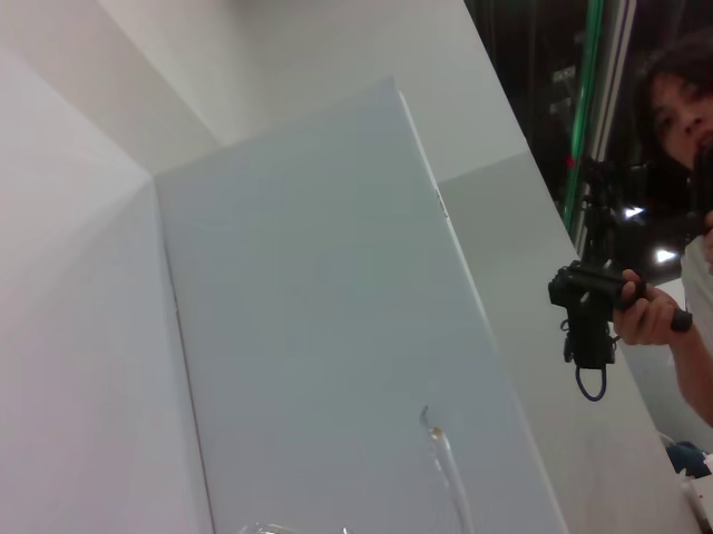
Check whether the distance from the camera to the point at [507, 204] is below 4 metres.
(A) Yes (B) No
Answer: A
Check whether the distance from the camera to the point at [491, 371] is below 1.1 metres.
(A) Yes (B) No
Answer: A
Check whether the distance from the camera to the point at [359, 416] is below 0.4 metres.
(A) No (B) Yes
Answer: A
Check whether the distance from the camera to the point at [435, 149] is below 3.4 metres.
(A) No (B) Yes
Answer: B
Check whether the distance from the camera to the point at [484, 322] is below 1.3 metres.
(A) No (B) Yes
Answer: B
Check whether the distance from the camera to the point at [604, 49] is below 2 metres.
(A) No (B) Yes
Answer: A
